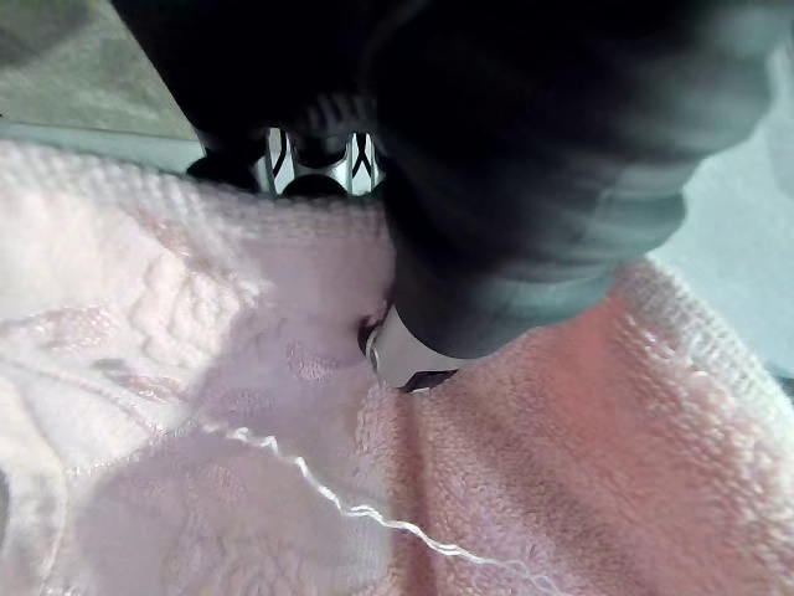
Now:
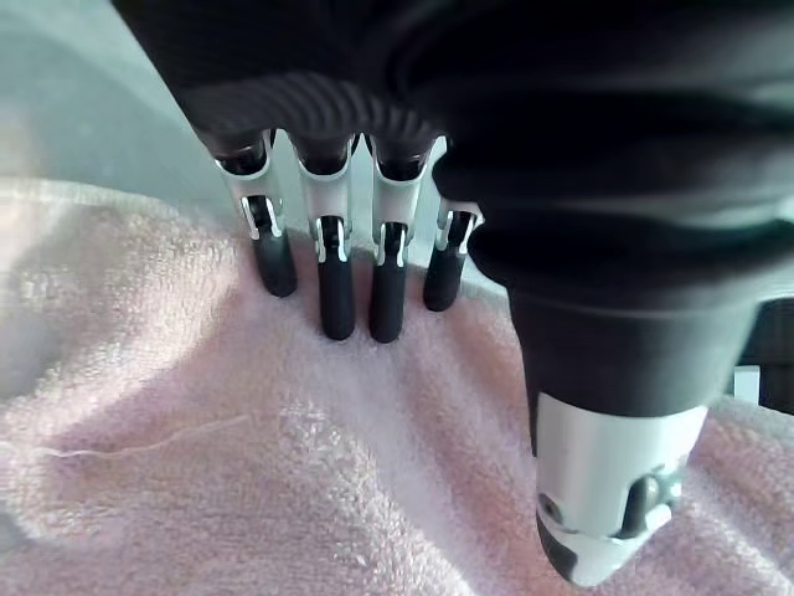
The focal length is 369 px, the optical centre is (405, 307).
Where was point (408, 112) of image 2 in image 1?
on the gripper
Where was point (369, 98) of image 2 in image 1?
on the gripper
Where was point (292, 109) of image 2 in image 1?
on the gripper
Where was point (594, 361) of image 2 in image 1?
on the gripper
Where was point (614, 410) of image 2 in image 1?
on the gripper
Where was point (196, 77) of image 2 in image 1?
on the gripper
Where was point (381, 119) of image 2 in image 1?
on the gripper
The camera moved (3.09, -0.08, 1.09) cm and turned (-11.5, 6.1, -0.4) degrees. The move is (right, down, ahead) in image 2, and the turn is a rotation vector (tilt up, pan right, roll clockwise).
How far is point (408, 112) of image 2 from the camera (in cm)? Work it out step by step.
Match in image 1: it moves with the camera, so can't triangulate
Depth ≈ 6.9 cm
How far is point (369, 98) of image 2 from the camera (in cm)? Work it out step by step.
Match in image 1: it moves with the camera, so can't triangulate
Depth ≈ 6.8 cm
